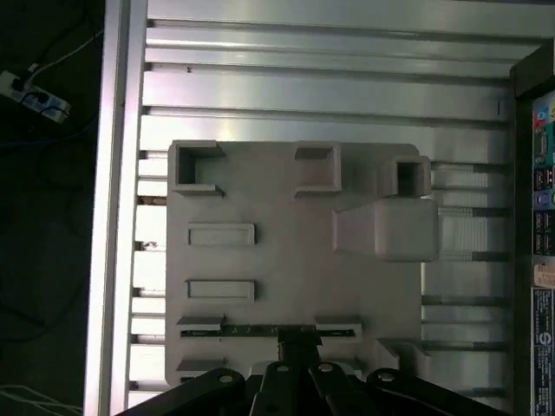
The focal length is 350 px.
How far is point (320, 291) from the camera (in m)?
0.290
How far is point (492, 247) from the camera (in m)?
0.302
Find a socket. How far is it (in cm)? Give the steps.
Pixel: (31, 103)
Opposite edges: (27, 107), (37, 87)
Size in pixels = sqrt((37 - 27)^2 + (107 - 87)^2) = 22 px
True size: about 7.4 cm
Depth = focal length * true size / size in pixels = 350 * 7.4 / 22 = 117.7 cm
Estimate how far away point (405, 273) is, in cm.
29.5
